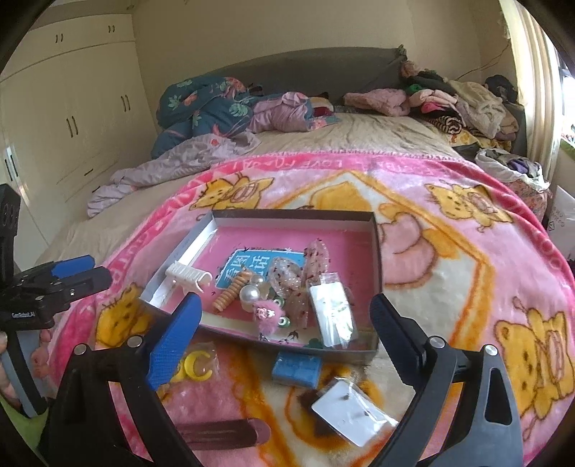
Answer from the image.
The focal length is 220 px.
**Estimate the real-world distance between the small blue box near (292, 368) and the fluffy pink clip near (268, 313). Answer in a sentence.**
Going straight from the small blue box near (292, 368) to the fluffy pink clip near (268, 313) covers 6.3 centimetres.

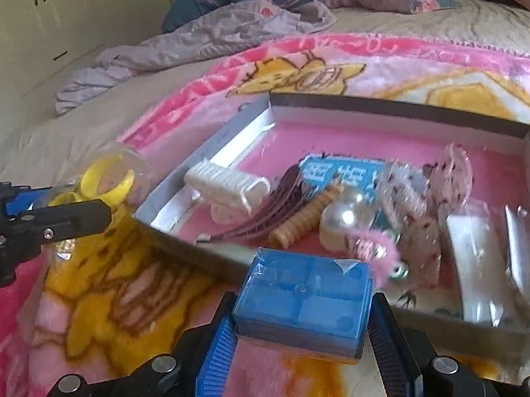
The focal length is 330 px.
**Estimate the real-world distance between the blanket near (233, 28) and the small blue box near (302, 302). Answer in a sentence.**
Going straight from the blanket near (233, 28) to the small blue box near (302, 302) covers 93.5 centimetres.

